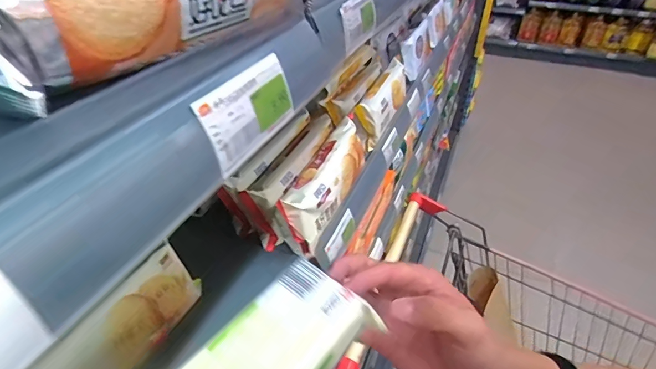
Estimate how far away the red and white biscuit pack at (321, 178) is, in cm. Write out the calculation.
Endpoints: (355, 123), (286, 242)
Physical span ≈ 16.6 cm
Span in pixels = √((355 - 286)² + (242 - 123)²) = 138 px
Focal length ≈ 420 px
Depth = focal length · physical span / span in pixels = 420 · 16.6 / 138 = 50.5 cm
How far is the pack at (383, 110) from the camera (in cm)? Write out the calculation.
Endpoints: (396, 58), (367, 151)
Physical span ≈ 16.3 cm
Span in pixels = √((396 - 367)² + (151 - 58)²) = 97 px
Depth = focal length · physical span / span in pixels = 420 · 16.3 / 97 = 70.6 cm
